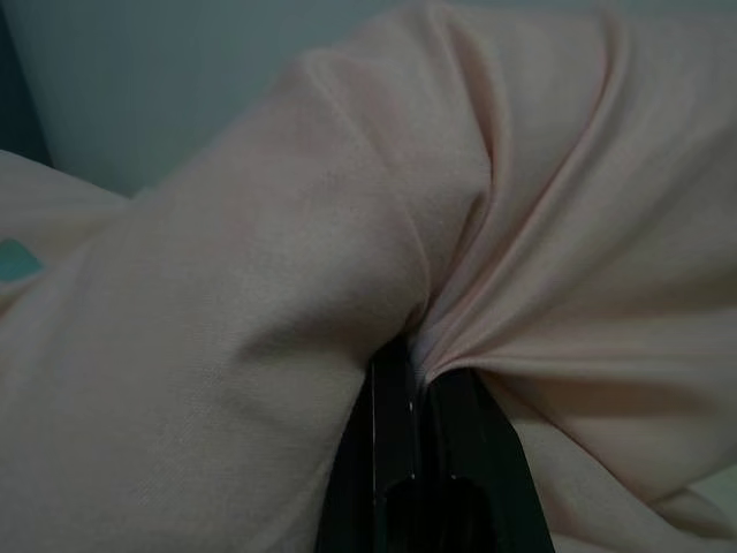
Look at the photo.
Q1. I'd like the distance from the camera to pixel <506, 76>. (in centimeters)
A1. 9.3 cm.

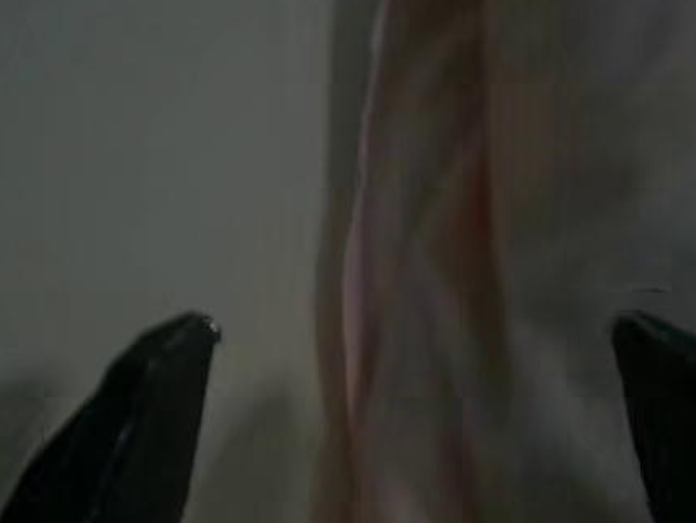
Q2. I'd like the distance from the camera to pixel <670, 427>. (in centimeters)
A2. 9.0 cm.

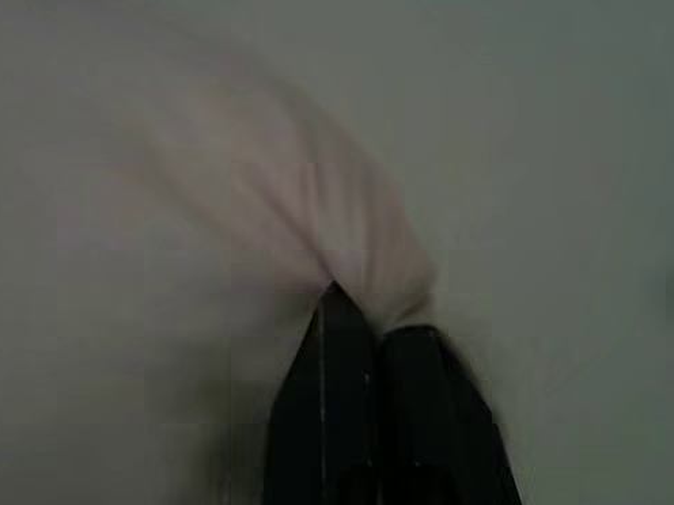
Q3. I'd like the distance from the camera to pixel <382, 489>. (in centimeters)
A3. 7.4 cm.

